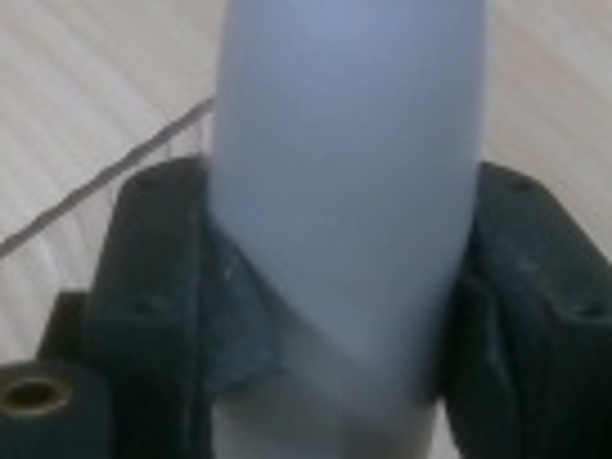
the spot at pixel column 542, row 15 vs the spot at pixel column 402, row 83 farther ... spot at pixel column 542, row 15
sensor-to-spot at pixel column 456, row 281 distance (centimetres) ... 9.4
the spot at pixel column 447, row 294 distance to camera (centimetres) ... 9.3
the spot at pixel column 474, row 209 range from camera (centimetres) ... 9.5
